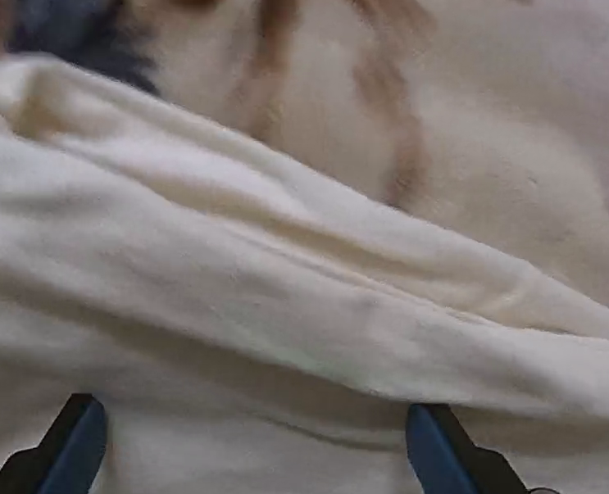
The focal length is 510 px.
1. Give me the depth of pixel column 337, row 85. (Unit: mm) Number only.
122
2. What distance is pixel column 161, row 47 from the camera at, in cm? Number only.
11.6
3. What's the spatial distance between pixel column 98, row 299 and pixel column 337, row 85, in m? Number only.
0.077
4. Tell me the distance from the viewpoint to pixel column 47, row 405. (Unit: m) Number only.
0.102
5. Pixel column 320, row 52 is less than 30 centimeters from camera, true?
yes
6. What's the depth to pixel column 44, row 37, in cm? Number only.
11.2
